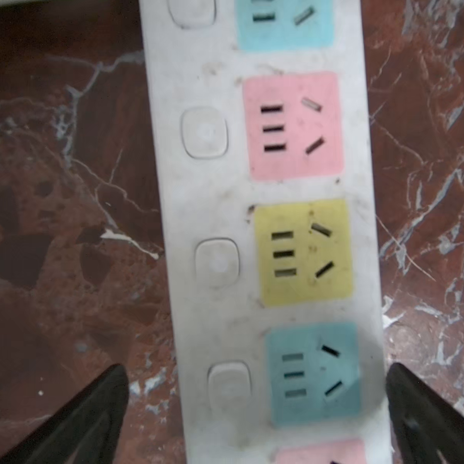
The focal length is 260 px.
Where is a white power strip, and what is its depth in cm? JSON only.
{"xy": [257, 81], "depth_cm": 9.1}
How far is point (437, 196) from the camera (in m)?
0.13
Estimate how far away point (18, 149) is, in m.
0.12
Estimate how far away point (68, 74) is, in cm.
11.6
